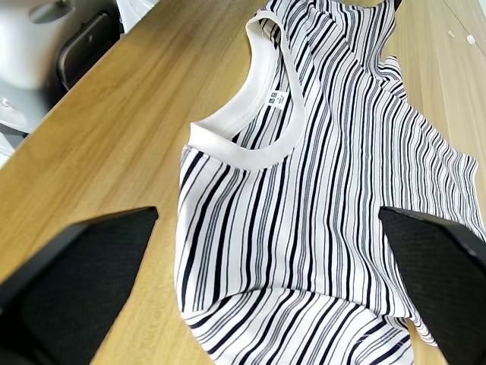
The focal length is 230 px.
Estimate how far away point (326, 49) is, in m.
0.312
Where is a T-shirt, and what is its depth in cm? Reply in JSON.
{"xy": [285, 271], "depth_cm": 18.5}
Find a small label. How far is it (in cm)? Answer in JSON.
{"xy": [277, 98], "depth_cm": 24.0}
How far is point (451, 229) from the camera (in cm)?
6.3
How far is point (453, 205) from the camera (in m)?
0.335
